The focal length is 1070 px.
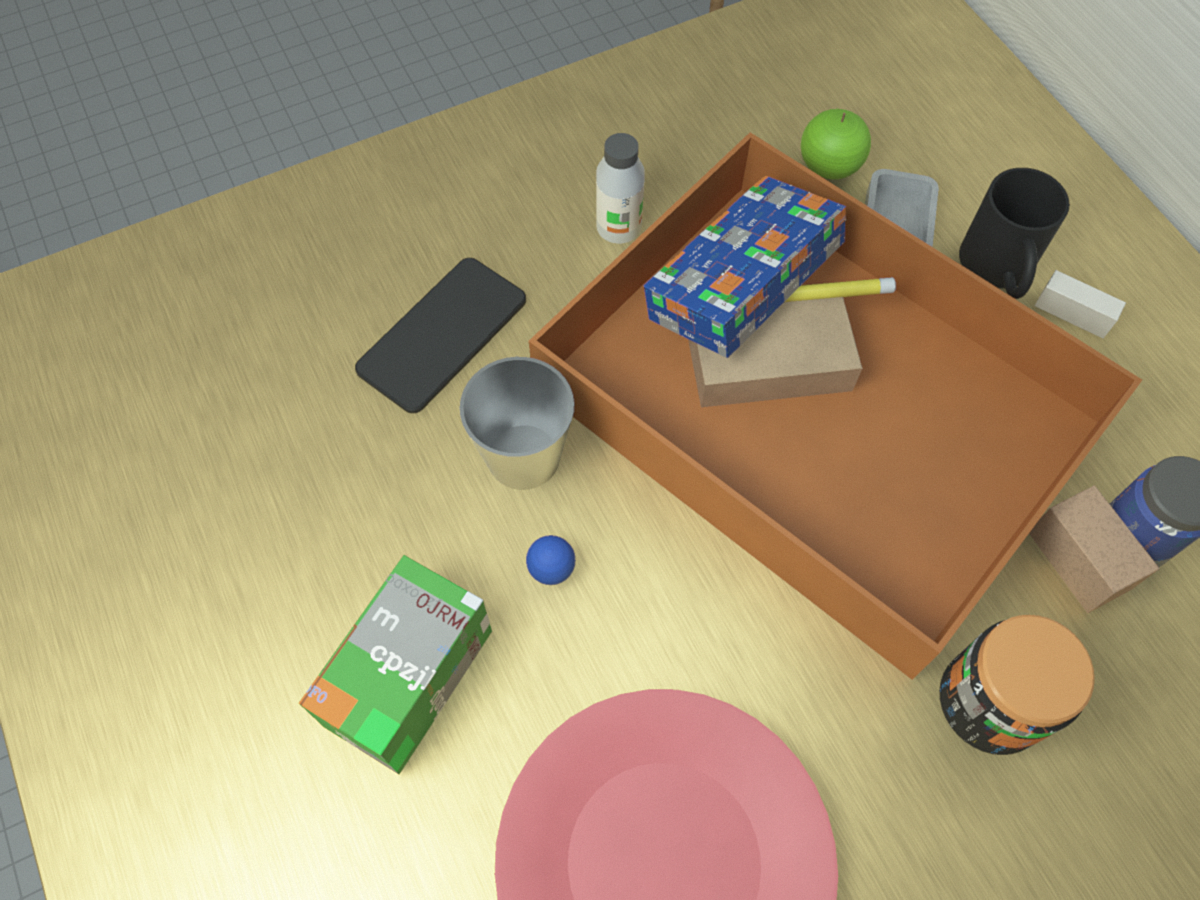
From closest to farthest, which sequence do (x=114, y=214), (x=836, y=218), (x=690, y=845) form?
(x=690, y=845) → (x=836, y=218) → (x=114, y=214)

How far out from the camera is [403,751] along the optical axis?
0.780m

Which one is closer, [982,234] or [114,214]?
[982,234]

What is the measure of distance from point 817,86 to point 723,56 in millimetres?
104

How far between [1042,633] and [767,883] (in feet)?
0.859

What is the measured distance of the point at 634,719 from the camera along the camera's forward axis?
805mm

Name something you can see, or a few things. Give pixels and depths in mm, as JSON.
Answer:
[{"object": "box", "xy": [745, 265], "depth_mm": 896}, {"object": "ball", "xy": [550, 560], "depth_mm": 837}]

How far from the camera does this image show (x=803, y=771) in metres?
0.782

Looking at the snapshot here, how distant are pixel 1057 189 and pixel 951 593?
1.234 ft

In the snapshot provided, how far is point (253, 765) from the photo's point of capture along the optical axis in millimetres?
804

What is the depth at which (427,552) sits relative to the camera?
2.889ft

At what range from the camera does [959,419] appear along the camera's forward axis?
0.935 metres

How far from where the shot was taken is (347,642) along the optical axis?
0.766m

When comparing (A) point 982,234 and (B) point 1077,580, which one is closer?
(B) point 1077,580

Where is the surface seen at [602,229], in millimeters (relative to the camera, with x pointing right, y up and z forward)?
(2, 208, 1014)

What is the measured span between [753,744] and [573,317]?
1.240 ft

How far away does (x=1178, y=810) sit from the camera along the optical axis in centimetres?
79.2

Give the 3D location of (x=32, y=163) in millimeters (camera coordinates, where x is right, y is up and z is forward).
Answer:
(-1188, 600, 2247)
